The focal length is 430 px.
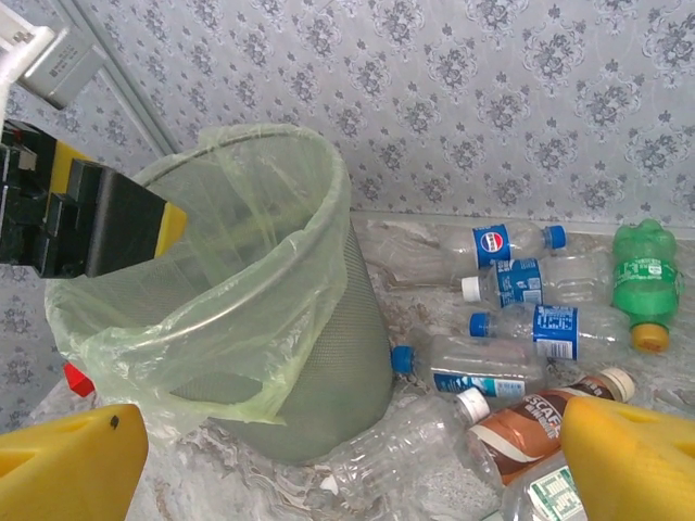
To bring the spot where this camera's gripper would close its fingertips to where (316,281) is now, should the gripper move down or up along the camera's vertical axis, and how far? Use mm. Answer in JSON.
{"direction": "up", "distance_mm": 21}

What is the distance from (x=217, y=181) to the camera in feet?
1.524

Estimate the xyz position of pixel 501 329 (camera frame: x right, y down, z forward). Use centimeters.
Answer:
(16.9, 7.6, 47.0)

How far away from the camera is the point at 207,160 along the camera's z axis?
0.450 meters

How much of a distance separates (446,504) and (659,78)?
1.611 ft

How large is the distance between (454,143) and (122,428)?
0.596m

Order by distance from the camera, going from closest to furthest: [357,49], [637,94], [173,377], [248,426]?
[173,377]
[248,426]
[637,94]
[357,49]

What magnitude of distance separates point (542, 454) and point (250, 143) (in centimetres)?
40.2

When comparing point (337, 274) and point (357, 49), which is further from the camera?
point (357, 49)

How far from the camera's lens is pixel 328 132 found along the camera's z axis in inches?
27.24

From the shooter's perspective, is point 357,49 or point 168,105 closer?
point 357,49

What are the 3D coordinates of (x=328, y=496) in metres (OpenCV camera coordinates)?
(-0.021, 0.246, 0.439)

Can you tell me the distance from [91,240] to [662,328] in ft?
1.605

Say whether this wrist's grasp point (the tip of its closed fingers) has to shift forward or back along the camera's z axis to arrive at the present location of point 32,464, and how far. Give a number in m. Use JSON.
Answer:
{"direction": "back", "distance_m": 0.027}

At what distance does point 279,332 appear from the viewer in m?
0.285

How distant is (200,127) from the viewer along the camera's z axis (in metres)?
0.811

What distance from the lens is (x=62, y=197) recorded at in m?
0.217

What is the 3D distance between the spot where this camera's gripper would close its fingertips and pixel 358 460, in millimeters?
400

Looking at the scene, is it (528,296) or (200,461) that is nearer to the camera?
(528,296)

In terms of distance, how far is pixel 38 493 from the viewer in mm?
64

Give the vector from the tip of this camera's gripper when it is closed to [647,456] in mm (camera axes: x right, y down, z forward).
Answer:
(48, -4, -25)

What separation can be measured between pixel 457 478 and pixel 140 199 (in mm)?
379

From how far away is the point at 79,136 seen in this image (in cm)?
73.7

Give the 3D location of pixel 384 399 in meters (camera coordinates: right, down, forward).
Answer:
(0.040, 0.157, 0.477)

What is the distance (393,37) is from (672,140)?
353mm

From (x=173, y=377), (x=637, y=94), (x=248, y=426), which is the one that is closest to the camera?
(x=173, y=377)

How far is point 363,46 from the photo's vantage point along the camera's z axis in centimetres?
55.9
